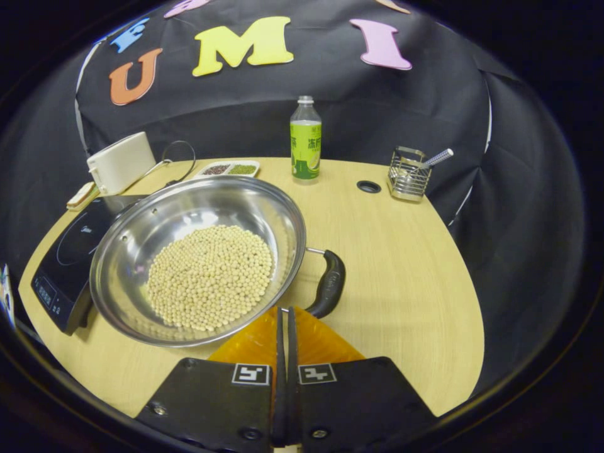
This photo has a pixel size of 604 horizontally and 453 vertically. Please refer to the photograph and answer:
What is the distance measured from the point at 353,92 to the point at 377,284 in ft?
2.042

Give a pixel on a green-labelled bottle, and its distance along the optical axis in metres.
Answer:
(306, 138), 0.356 metres

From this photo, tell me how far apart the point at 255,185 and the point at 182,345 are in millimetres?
248

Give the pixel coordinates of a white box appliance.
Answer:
(120, 163)

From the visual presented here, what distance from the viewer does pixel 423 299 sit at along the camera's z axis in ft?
0.692

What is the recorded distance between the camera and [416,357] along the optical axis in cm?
15.0

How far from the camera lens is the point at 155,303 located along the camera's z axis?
0.183 m

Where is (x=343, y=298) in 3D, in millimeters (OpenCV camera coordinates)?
(51, 95, 219)

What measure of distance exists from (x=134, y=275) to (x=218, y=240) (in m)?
0.142

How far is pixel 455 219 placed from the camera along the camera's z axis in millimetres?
762

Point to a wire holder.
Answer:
(408, 173)

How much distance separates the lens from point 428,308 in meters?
0.200

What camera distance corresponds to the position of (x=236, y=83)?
0.479 m

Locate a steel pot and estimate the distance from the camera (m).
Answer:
(130, 248), 0.217 m

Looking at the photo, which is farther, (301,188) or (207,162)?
(207,162)

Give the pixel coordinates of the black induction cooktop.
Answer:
(67, 252)

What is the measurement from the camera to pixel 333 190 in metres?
0.416

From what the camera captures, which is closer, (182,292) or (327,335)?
(327,335)

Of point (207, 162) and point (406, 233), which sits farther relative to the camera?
point (207, 162)

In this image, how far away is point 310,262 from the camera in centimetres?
26.3

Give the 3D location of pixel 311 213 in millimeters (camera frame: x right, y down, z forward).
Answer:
(16, -26, 352)

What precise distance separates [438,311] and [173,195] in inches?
16.98
